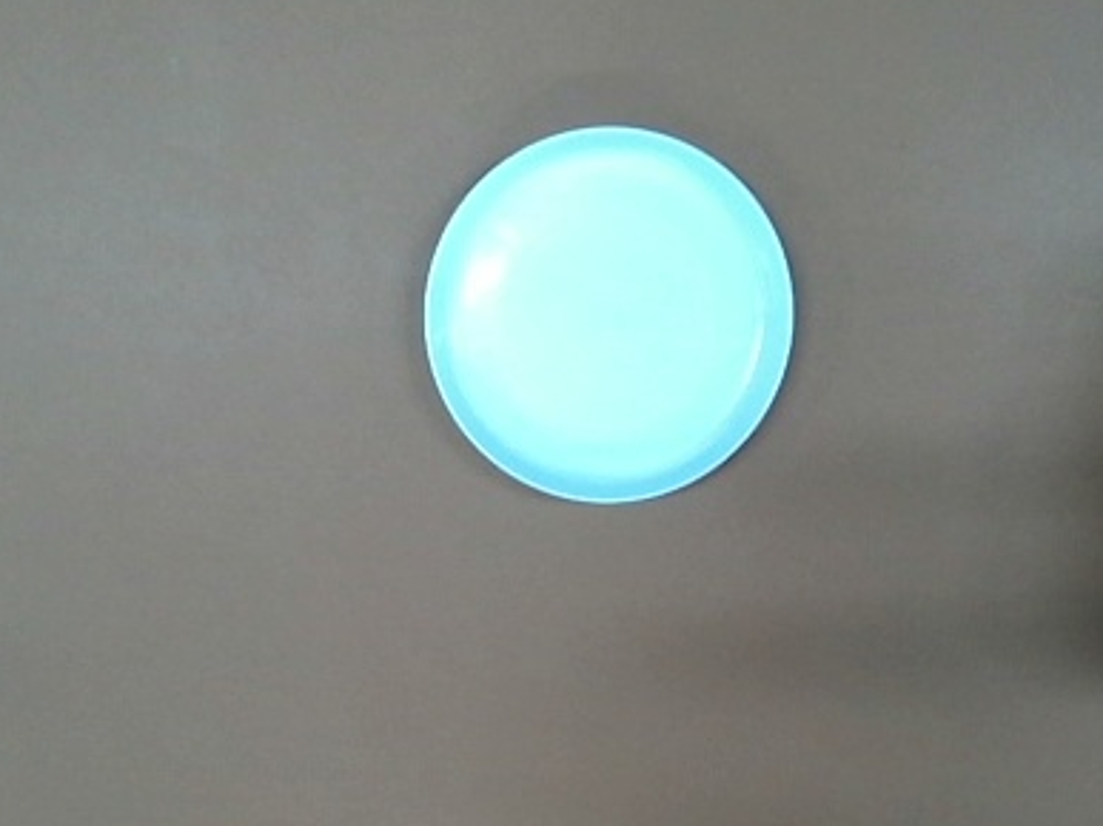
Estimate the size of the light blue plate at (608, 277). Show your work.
Real span ≈ 18.5 cm
Edge pixels: (608, 129), (608, 502)
Span in pixels = 502 − 129 = 373 px
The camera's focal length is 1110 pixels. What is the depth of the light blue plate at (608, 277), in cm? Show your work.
Depth = focal length × real span ÷ span in pixels = 1110 × 18.5 ÷ 373 = 55.1 cm
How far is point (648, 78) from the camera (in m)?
0.55
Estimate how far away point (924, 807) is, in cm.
62.5
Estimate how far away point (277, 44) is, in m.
0.55
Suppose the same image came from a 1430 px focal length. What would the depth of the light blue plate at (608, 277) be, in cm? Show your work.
Depth = focal length × real span ÷ span in pixels = 1430 × 18.5 ÷ 373 = 70.9 cm
